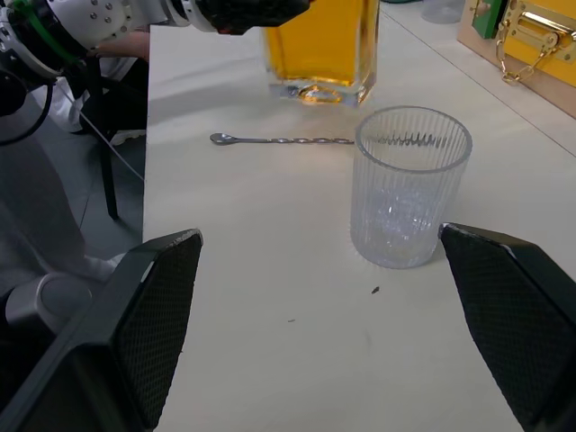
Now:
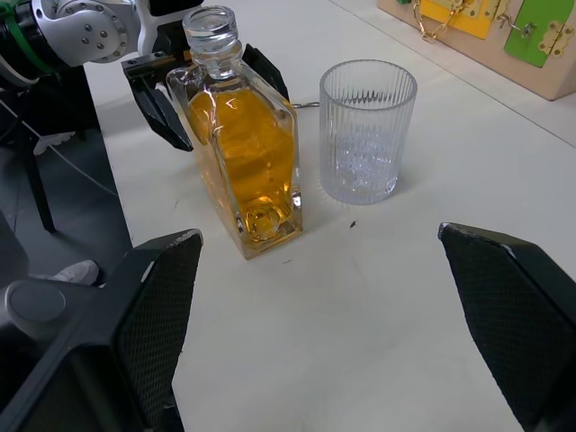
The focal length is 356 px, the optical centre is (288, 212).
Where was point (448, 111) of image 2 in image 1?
[518, 168]
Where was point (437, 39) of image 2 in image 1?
[521, 81]
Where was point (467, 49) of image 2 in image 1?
[555, 97]
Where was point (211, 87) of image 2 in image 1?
moved
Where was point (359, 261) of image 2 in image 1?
[373, 336]
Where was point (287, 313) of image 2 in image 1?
[278, 382]
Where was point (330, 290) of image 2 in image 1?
[332, 365]
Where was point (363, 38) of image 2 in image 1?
[433, 72]
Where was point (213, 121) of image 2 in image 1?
moved
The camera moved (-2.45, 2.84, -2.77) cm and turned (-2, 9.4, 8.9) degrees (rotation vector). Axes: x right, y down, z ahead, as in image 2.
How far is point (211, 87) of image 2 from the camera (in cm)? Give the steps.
Match in image 1: it moved, so can't triangulate
Estimated depth ~ 19.6 cm
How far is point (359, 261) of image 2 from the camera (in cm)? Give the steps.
Match in image 1: (373, 336)
Lens distortion: small
Without the rotation = (373, 336) rotated by (2, -9.4, -8.9) degrees = (329, 309)
Disparity in y = 309 - 261 = 48 px
Pixels from centre = 309 - 212 = 97 px
Depth = (focal length * move down - pixels from centre * move ahead) / disparity = (356 * 2.84 - 97 * (-2.77)) / 48 = (1011.04 - (-268.69)) / 48 = 1279.73 / 48 = 26.7 cm
